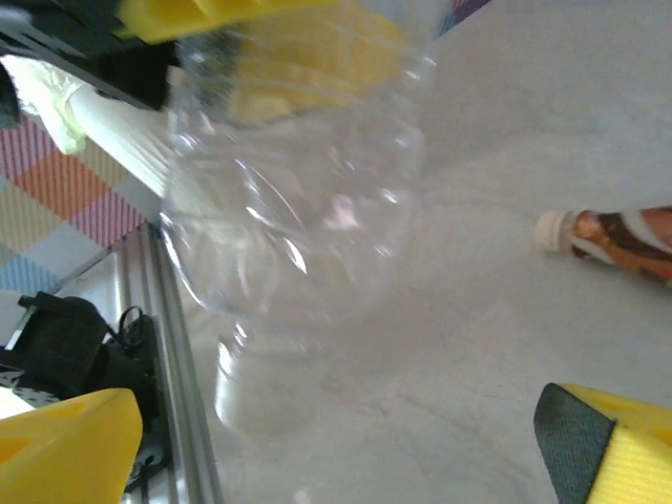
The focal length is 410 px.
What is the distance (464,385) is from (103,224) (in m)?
0.59

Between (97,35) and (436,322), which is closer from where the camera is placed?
(97,35)

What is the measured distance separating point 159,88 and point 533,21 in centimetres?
57.8

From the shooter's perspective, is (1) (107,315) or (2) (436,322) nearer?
(2) (436,322)

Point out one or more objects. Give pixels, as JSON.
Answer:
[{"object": "clear crushed bottle", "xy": [300, 177]}]

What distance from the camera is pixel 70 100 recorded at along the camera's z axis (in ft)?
1.17

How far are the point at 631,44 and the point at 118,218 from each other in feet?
2.35

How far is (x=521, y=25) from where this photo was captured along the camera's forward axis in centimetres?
54.6

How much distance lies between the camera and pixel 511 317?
321mm

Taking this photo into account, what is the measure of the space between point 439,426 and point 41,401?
328 mm

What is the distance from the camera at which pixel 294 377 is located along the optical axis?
0.37 m

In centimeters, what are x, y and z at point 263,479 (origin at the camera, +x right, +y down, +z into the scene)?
(-5.5, 18.1, 32.9)

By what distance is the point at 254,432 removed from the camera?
35.7cm

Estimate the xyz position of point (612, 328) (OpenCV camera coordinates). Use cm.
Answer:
(19.7, 5.2, 28.6)

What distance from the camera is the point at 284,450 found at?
1.102 feet

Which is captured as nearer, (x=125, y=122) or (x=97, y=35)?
(x=97, y=35)

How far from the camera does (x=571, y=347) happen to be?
0.29 metres

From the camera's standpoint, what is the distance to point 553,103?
43.6 centimetres
